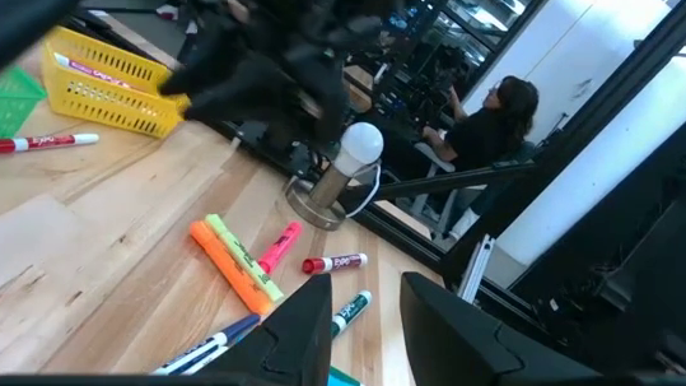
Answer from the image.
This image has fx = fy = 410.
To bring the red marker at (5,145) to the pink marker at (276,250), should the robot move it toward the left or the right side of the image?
Right
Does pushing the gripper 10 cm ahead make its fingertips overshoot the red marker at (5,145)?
Nope
